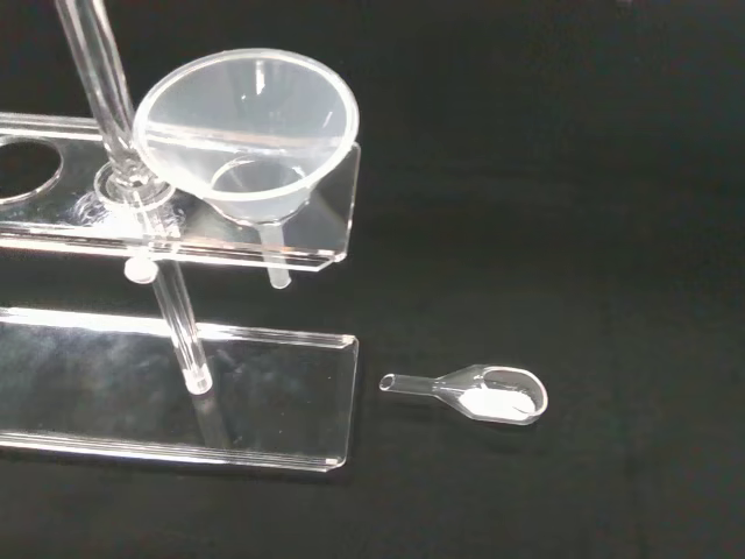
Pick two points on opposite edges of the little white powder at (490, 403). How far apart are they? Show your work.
Real size ≈ 4.8 cm
Edge pixels: (458, 401), (534, 406)
Size in pixels = √((534 - 458)² + (406 - 401)²) = 76 px
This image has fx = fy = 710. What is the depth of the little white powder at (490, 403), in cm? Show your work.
Depth = focal length · real size / size in pixels = 710 · 4.8 / 76 = 44.8 cm
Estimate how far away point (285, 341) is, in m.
0.486
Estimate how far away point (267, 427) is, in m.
0.445
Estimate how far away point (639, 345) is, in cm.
49.8
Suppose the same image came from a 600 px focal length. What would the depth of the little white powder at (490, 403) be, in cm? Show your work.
Depth = focal length · real size / size in pixels = 600 · 4.8 / 76 = 37.9 cm
